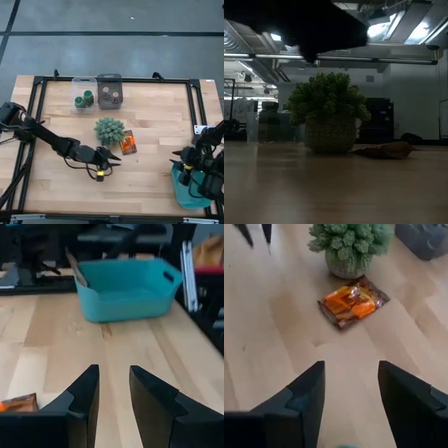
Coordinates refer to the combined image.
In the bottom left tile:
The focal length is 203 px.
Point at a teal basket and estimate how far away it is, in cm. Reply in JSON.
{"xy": [126, 283], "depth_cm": 49.4}
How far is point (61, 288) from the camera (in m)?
0.503
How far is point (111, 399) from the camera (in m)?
0.265
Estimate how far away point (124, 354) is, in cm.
33.3
